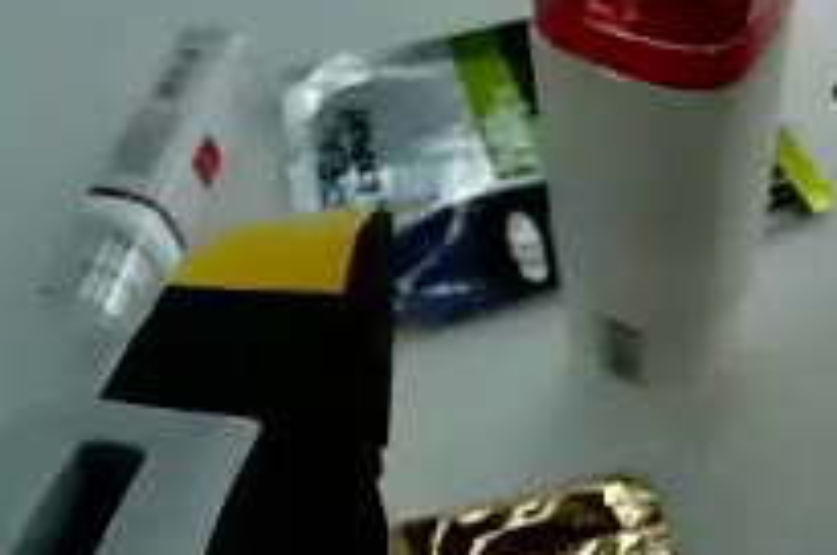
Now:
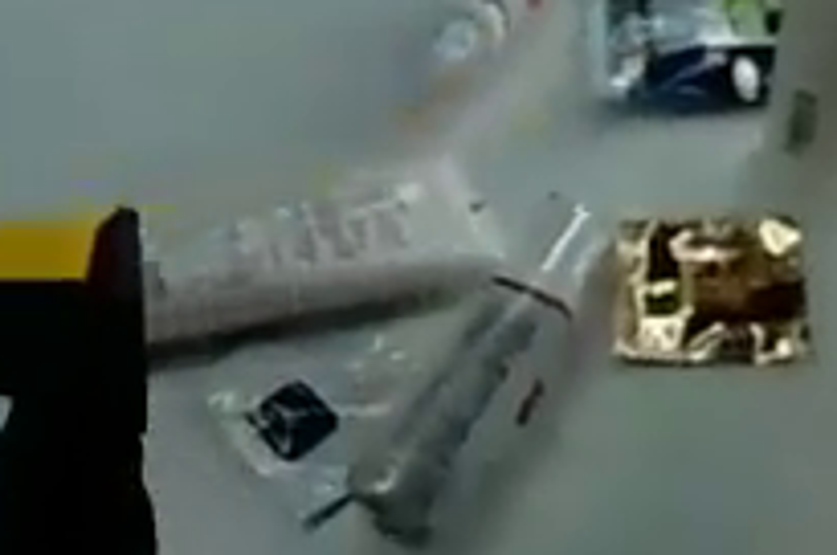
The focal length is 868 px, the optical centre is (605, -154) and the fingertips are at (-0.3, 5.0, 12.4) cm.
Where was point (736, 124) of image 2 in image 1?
[525, 329]
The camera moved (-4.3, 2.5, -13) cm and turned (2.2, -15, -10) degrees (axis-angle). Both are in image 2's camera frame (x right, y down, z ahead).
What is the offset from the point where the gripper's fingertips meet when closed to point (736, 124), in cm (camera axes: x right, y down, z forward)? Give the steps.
Same point in image 1: (525, 329)
Lens distortion: too large to triangulate
Depth by eye ≈ 33.6 cm
Right of the camera ≈ 5.3 cm
Down from the camera ≈ 11.3 cm
Offset = (right, down, depth) − fingertips = (5.3, 11.3, 33.6) − (-0.3, 5.0, 12.4) = (5.6, 6.3, 21.2) cm
Would the fingertips close on that exact spot? no
